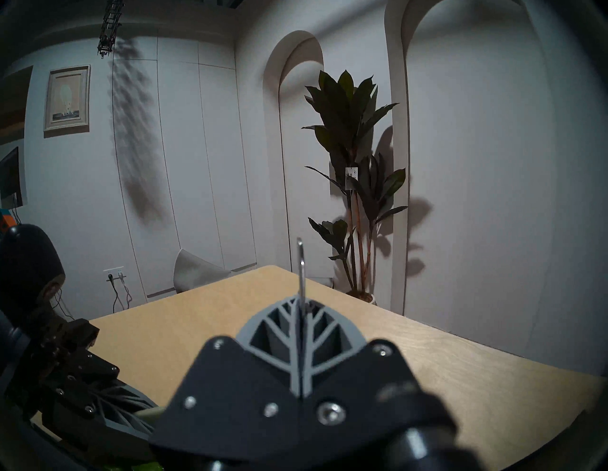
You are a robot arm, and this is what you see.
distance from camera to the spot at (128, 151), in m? 1.798 m.
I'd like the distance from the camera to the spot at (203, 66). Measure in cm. 205.9 cm.
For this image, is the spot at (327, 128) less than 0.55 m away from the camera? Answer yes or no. No.
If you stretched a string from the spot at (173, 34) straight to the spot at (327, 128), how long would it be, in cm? 202.6 cm.
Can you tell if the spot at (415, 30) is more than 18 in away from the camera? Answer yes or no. Yes.
